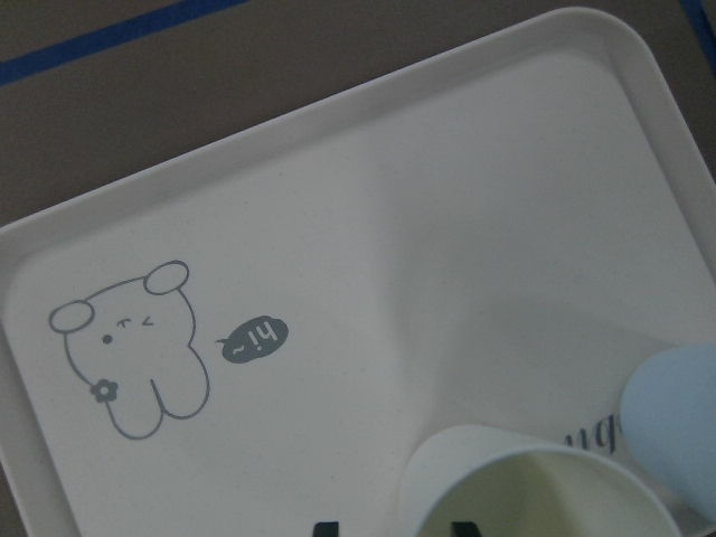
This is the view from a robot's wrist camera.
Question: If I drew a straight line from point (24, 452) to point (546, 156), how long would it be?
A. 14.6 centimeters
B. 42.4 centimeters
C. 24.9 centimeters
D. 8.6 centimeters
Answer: C

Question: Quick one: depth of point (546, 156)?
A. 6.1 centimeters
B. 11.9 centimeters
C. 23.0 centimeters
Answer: C

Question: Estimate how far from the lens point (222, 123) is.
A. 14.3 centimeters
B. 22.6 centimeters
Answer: B

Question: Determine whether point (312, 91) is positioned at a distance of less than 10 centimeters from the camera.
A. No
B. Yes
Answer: A

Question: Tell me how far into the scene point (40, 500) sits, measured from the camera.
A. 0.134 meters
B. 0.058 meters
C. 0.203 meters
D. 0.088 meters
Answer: C

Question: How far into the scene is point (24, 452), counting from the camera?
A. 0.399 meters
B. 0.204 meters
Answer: B

